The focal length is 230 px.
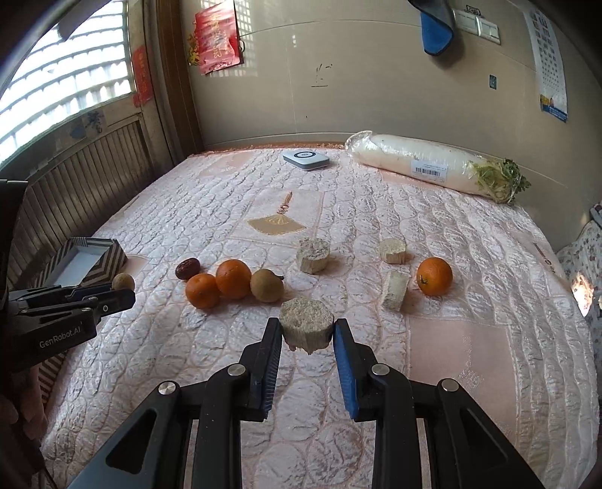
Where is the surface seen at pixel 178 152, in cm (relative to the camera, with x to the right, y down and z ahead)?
(-44.5, -41.2, 67.2)

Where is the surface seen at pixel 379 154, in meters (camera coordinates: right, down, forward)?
(0.129, -0.190, 0.344)

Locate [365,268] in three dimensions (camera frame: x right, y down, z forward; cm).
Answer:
(5.9, 0.1, 21.3)

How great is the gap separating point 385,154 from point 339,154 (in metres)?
0.135

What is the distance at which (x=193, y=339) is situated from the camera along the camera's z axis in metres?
0.171

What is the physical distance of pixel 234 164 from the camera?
465mm

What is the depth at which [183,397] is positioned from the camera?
0.063 m

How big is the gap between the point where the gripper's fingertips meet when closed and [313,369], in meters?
0.040

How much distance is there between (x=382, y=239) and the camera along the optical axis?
0.241 m

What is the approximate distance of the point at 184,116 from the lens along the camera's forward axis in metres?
0.621

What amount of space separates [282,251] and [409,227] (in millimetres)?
151

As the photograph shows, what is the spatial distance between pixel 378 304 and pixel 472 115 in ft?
2.452

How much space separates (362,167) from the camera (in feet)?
1.280

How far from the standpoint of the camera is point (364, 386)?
0.070 m

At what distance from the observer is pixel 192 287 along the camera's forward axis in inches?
7.18

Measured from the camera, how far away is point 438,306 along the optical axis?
0.172 m

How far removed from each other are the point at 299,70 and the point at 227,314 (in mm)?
722

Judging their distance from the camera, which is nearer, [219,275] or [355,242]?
[219,275]

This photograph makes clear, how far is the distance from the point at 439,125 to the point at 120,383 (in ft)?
2.925

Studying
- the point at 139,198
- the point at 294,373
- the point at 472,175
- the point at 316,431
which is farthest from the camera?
the point at 139,198

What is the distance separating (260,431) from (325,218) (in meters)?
0.233

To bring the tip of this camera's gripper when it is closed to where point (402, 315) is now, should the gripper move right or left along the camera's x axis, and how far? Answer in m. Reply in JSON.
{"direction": "right", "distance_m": 0.079}

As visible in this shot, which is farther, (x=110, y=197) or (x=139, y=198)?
(x=110, y=197)

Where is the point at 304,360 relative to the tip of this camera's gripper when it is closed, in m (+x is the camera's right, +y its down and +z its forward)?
(0.000, 0.029, 0.025)

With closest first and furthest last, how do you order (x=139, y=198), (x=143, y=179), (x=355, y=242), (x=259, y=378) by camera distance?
1. (x=259, y=378)
2. (x=355, y=242)
3. (x=139, y=198)
4. (x=143, y=179)

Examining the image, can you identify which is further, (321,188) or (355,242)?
(321,188)

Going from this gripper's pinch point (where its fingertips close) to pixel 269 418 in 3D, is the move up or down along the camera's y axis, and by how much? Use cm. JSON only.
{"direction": "down", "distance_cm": 6.0}
